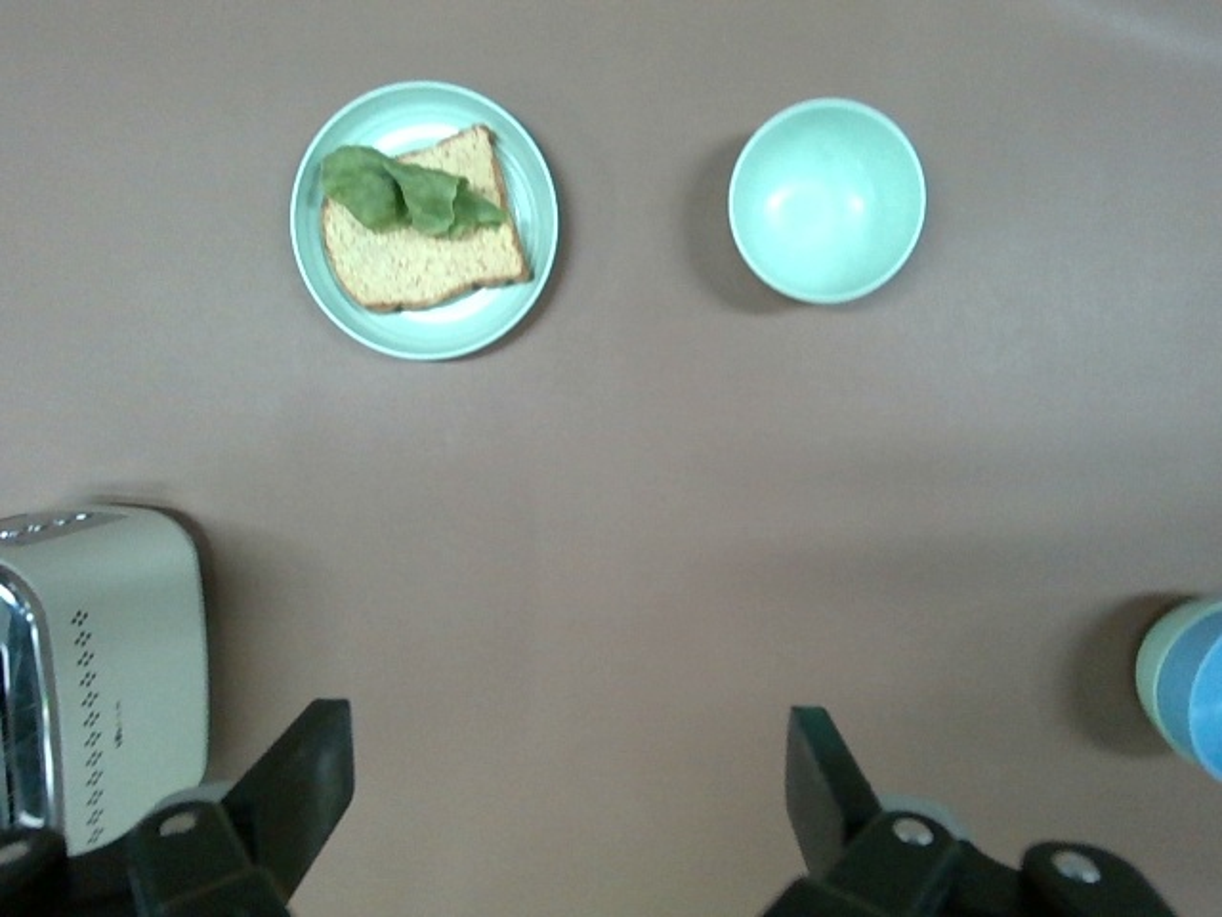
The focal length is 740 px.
Query: How wide should I open the fingers to get around the bowl @ x=829, y=180? Give it in mm. Answer in JSON.
Result: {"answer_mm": 134}
Query: In this picture, how far from the camera is the bowl @ x=829, y=180? Give it in mm. Answer in JSON.
Result: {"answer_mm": 543}
